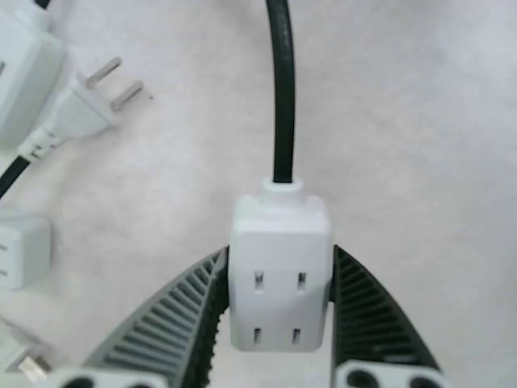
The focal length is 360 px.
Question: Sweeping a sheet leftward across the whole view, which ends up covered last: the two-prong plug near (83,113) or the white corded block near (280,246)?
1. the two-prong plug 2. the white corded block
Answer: 1

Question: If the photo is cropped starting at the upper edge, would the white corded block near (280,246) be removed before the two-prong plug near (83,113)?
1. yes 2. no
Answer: 2

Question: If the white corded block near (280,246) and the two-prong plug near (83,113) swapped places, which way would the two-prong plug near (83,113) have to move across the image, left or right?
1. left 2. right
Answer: 2

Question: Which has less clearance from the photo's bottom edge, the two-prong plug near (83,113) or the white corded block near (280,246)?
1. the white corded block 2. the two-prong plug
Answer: 1

